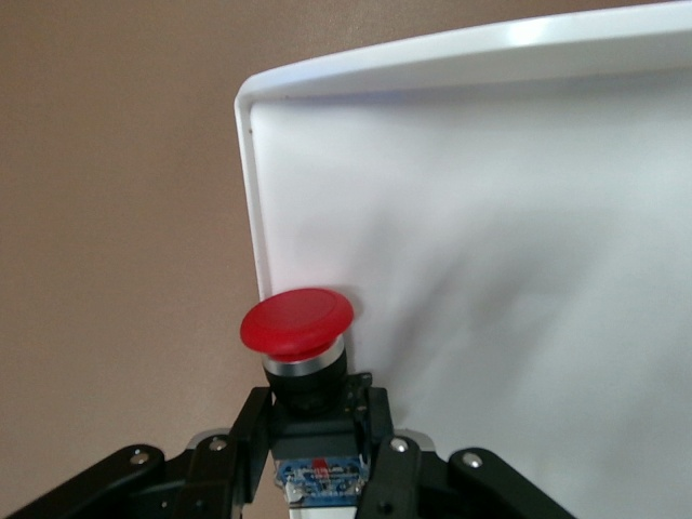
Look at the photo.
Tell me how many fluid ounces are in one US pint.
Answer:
16 US fluid ounces
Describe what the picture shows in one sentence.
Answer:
A wrist camera looks past black gripper parts at a red push button with a silver collar and a black base, with a blue circuit board below it and a shallow white tray with raised edges on a plain brown surface.
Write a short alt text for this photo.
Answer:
A red mushroom-shaped button between black gripper arms, beside a white tray on a brown surface.
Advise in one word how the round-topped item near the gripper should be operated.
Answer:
Press
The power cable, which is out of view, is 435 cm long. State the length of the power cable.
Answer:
435 cm
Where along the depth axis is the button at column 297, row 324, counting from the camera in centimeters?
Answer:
Around 14.1 cm.
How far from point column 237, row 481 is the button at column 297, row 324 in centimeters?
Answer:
approx 5.0 cm
